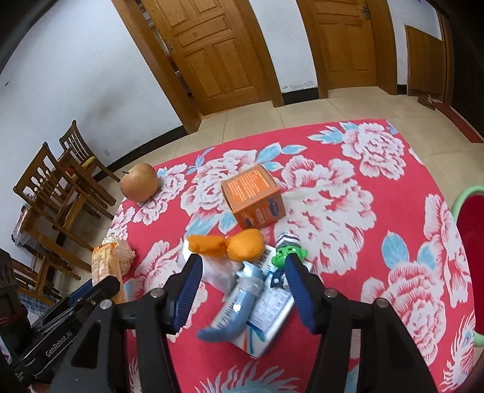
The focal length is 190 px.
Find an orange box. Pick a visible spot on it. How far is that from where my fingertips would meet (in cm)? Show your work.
Where the fingertips would meet: pixel (244, 261), depth: about 12.9 cm
Orange box: pixel (253, 197), depth: about 16.5 cm
Ahead = object depth - fingertip depth = 16.5 - 12.9 = 3.6 cm
Right of the fingertips: about 0.8 cm
Down from the fingertips: about -4.8 cm
Distance = sqrt(ahead^2 + right^2 + down^2) = sqrt(3.6^2 + 0.8^2 + (-4.8)^2) = 6.1 cm
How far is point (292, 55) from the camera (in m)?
1.09
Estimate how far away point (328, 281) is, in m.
0.14
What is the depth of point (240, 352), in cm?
12.7
